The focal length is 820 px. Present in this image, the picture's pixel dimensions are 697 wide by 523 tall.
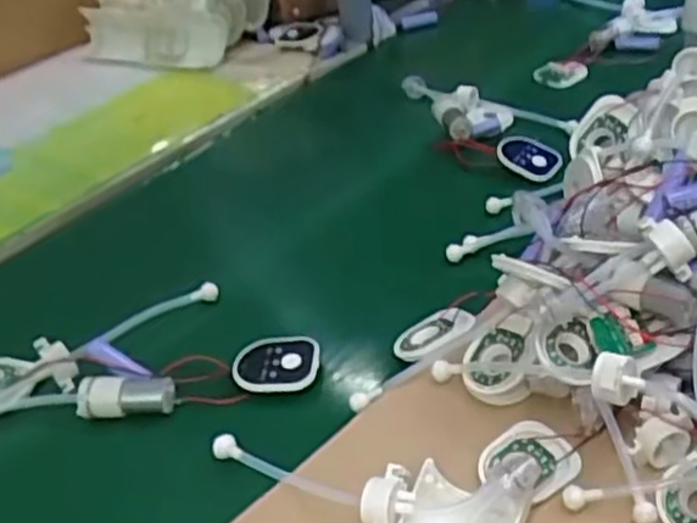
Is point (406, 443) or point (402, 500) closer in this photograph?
point (402, 500)

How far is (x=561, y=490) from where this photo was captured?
46.0 centimetres

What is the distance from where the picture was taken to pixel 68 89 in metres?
1.024

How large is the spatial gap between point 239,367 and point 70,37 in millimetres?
718

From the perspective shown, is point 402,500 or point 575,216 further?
point 575,216

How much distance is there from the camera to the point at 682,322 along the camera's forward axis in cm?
44.8

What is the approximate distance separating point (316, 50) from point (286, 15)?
97 millimetres

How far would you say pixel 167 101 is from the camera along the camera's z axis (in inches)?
37.59

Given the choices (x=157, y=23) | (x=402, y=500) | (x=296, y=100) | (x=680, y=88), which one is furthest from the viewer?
(x=157, y=23)

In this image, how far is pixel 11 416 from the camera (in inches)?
23.25

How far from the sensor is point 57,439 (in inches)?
23.62

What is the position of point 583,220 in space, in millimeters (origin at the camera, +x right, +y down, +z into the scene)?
(153, -27, 521)

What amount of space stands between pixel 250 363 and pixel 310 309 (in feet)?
2.031

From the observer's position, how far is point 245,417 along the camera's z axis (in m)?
0.561

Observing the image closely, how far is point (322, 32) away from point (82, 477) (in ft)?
2.082

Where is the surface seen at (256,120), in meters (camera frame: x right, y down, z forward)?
(-0.104, -0.162, 0.939)

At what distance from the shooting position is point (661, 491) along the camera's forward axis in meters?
0.436

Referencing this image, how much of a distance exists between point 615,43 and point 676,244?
0.622 meters

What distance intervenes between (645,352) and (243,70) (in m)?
0.684

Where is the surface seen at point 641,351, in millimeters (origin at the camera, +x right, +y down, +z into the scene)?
(171, 52, 464)

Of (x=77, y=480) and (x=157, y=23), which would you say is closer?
(x=77, y=480)

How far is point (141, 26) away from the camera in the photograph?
1.047 metres

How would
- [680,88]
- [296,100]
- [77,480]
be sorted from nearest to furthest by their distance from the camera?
[680,88]
[77,480]
[296,100]
